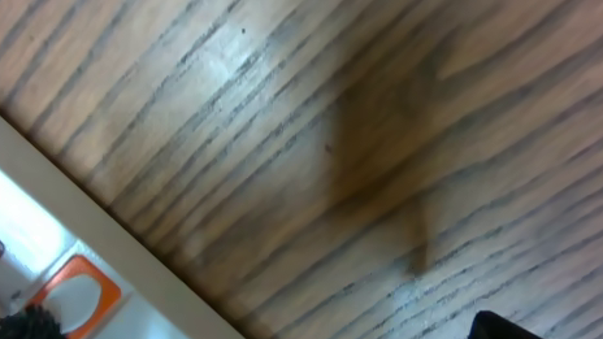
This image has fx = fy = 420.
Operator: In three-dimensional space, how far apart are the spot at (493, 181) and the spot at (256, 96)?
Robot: 6.3 cm
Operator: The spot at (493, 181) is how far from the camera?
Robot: 11.0 cm
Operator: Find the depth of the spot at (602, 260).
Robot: 11.4 cm
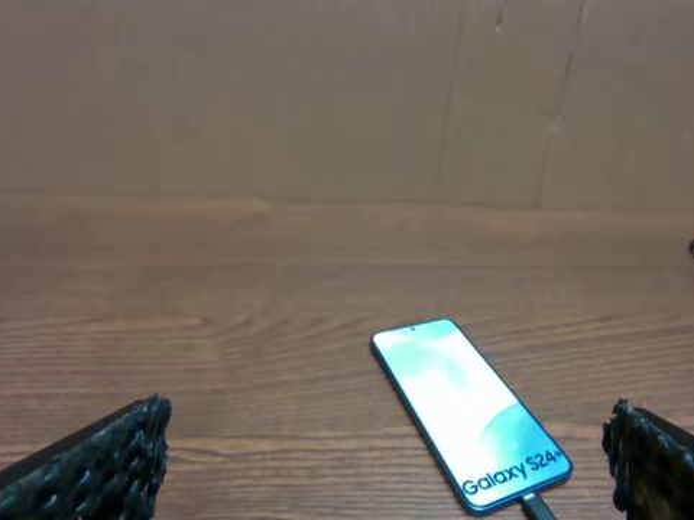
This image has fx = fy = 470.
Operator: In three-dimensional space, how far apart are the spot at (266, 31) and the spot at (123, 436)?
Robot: 53.0 cm
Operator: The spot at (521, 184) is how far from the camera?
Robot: 61.2 cm
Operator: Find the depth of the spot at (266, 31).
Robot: 52.9 cm
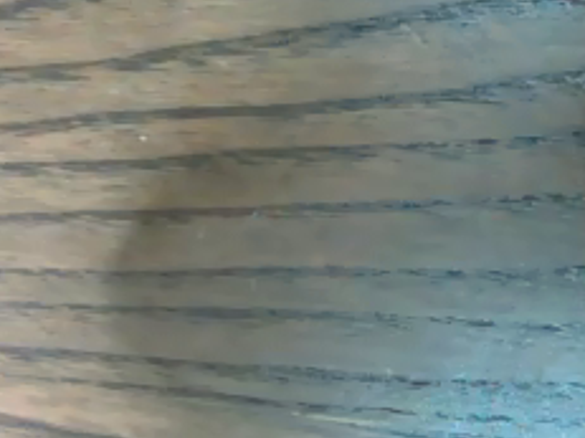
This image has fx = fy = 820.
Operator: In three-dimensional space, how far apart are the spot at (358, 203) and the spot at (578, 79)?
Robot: 3.2 cm
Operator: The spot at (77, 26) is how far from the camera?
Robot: 11.3 cm
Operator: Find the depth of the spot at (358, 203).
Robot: 10.6 cm
